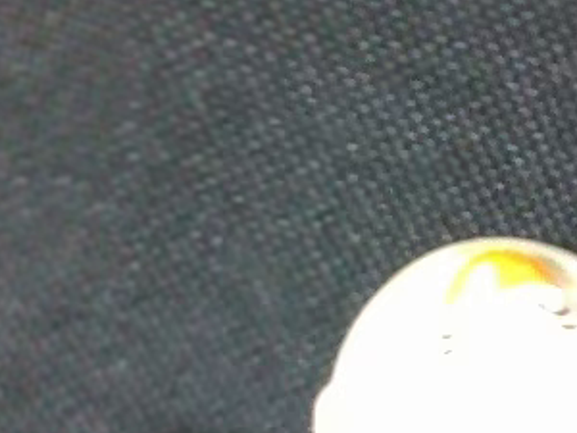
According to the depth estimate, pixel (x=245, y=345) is 6.4 in from the camera.
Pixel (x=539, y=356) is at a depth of 5.0 in.
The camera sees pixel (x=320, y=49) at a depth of 6.1 in.
